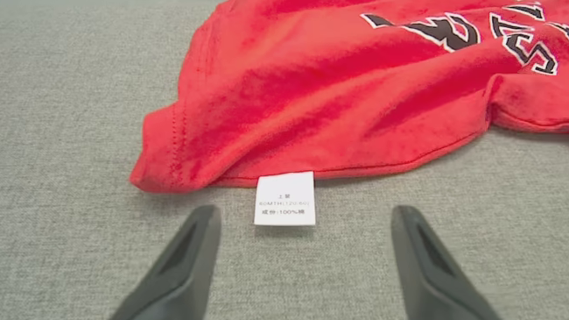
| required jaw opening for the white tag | 2.5 centimeters |
